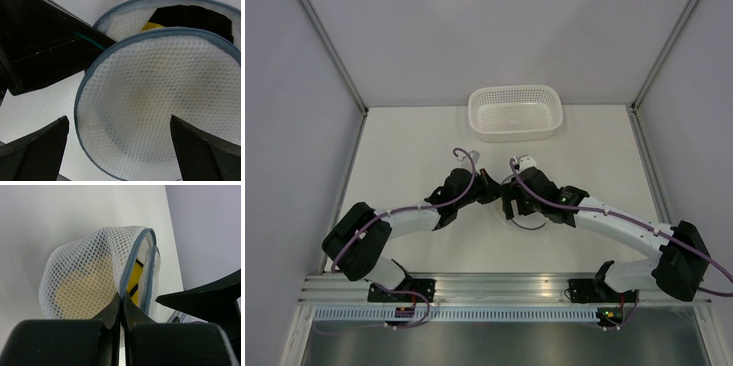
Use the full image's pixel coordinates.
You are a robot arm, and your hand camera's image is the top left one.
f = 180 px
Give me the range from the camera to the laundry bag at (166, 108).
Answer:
It's roughly 0.151 m from the lens.
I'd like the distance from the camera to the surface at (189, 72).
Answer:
The depth is 0.141 m.
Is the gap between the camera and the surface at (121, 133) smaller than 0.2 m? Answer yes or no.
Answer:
yes
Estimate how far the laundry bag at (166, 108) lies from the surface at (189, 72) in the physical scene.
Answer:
Close to 0.035 m.
